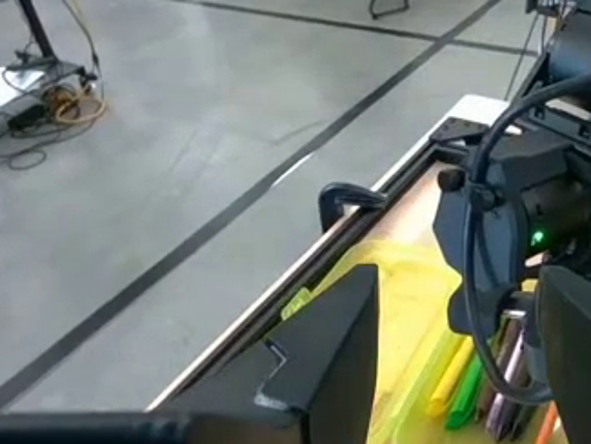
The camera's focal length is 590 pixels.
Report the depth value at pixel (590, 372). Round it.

8 cm

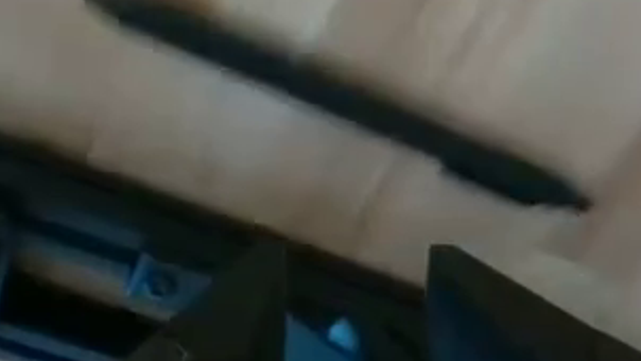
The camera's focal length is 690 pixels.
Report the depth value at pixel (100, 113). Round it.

19 cm

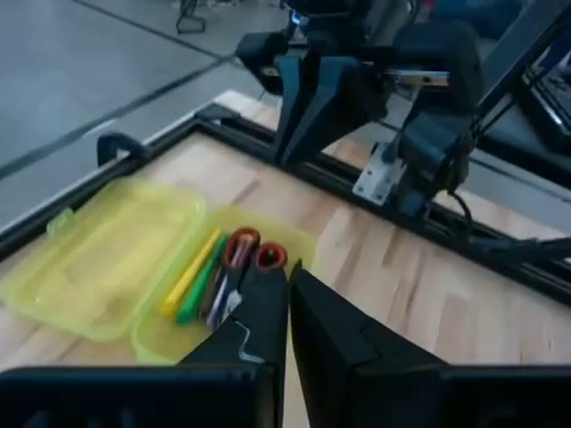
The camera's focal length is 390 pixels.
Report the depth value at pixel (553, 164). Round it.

76 cm

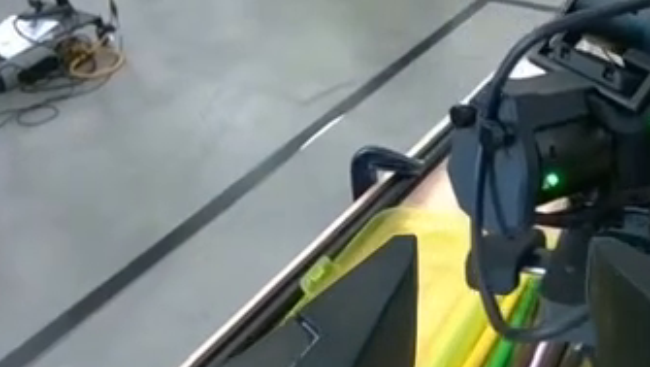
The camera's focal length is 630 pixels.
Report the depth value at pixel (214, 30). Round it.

322 cm

